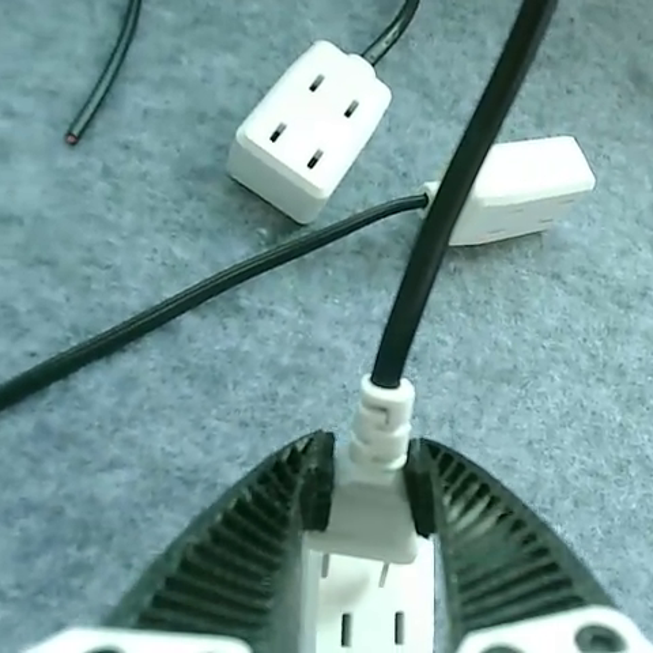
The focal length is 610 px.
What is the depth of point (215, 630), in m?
0.077
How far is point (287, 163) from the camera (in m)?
0.161
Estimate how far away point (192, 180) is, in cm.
17.0
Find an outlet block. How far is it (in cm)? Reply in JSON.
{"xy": [309, 129], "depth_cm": 16.7}
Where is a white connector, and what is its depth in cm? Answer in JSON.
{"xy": [372, 532], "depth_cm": 11.7}
